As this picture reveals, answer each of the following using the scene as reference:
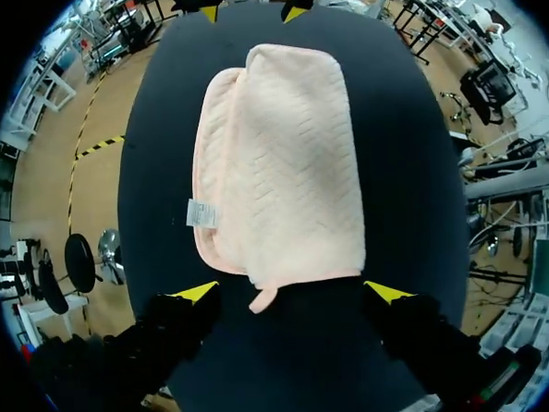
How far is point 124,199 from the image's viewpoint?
0.24 metres

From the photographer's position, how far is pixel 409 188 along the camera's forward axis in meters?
0.27

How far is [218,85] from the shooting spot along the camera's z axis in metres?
0.26

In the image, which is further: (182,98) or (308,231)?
(182,98)

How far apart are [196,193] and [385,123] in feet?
1.06

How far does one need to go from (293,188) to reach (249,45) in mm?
309

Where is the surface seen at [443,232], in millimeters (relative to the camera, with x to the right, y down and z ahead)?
(317, 48, 266)

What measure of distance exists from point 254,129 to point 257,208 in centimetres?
10.0

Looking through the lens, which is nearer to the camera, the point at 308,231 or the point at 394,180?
the point at 308,231

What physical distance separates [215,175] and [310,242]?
146 millimetres

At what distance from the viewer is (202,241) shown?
0.756ft

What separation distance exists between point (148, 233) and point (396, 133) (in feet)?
1.43

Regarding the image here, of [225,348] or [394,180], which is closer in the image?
[225,348]

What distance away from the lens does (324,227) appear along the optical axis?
227 mm

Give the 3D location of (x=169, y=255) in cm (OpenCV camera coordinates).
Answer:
(-14.8, 6.8, 24.1)

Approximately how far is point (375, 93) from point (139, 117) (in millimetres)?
433

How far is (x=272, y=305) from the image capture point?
0.24 m

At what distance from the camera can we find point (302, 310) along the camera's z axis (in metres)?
0.24

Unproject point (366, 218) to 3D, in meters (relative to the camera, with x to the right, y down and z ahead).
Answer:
(0.132, 0.018, 0.261)

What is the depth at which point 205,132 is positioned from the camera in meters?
0.25

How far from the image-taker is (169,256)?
24.1 centimetres
